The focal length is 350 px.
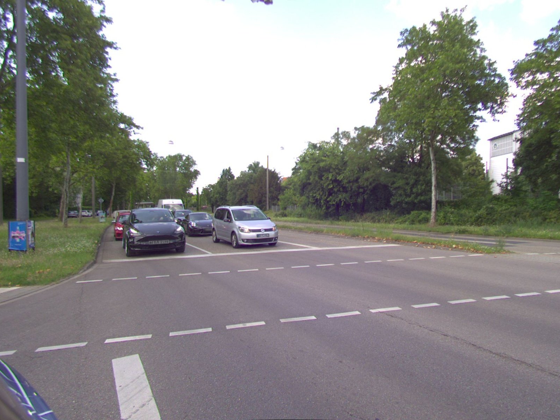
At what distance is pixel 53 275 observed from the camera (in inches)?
320

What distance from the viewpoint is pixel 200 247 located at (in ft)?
46.7

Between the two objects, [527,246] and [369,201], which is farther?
[369,201]

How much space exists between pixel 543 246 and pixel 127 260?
15103mm

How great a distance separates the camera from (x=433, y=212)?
28790 mm

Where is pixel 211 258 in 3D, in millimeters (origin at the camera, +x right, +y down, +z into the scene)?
(-2151, 1462, 11045)

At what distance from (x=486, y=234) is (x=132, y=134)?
2577cm

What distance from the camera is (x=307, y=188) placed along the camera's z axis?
40011 mm

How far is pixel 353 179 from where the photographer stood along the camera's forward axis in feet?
109

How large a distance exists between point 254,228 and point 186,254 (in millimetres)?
2586

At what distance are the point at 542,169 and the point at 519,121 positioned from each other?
790 cm

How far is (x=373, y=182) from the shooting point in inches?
1409

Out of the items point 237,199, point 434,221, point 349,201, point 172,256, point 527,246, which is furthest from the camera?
point 237,199

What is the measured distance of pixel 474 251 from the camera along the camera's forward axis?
10.9 metres

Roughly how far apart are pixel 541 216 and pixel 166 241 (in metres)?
25.2

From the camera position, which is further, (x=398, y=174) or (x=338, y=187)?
(x=338, y=187)

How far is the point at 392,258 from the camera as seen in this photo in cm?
1014

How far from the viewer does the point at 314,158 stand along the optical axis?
34.6 m

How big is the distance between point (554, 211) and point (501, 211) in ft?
10.4

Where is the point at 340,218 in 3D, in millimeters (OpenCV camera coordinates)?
(6300, 830, 35792)

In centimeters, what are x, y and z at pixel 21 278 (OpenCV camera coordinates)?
(-559, 144, 781)

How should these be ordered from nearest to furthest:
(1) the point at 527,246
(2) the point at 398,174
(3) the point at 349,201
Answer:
(1) the point at 527,246 < (2) the point at 398,174 < (3) the point at 349,201

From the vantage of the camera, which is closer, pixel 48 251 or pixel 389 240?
pixel 48 251
